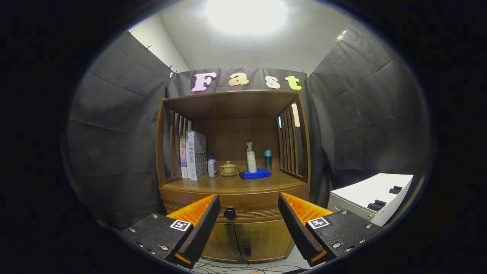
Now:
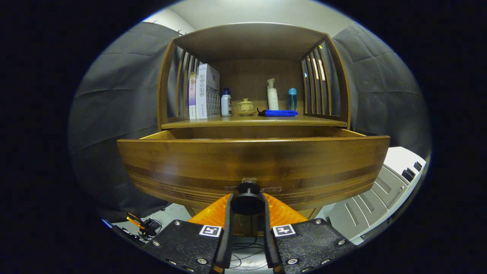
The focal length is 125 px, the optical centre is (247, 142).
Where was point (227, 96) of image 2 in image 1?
[213, 161]
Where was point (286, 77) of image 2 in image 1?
[263, 135]
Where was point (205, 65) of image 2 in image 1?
[193, 133]
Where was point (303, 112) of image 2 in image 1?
[279, 168]
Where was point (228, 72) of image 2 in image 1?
[213, 132]
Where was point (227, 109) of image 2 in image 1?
[213, 171]
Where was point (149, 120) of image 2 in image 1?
[143, 165]
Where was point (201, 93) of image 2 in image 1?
[190, 159]
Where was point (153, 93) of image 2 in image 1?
[147, 139]
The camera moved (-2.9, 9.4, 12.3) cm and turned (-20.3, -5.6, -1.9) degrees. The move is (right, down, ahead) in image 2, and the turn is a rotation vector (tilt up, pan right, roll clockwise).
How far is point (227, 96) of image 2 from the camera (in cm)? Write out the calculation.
Match in image 1: (213, 161)
Lens distortion: too large to triangulate
Depth ≈ 46.0 cm
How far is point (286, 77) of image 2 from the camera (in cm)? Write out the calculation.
Match in image 1: (263, 135)
Lens distortion: too large to triangulate
Depth ≈ 52.9 cm
